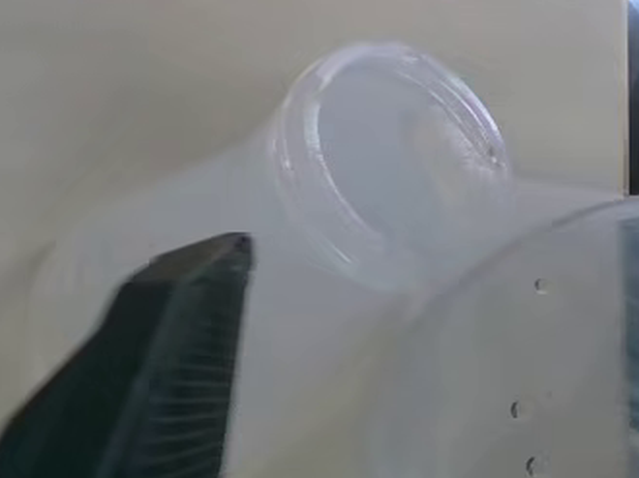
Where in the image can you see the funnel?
(591,357)

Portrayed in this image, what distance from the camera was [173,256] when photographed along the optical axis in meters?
0.094

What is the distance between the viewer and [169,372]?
0.071m

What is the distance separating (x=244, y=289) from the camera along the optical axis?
0.102 m

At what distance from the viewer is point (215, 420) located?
0.084 meters

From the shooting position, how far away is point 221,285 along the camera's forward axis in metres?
0.090
